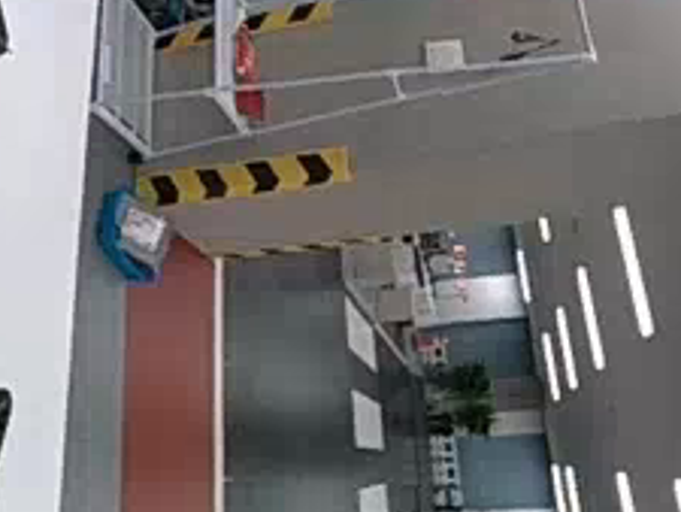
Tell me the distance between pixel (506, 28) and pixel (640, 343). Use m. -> Around 5.0 m.
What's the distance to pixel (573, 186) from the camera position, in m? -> Around 2.5 m.
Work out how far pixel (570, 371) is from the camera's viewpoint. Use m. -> Around 10.1 m.
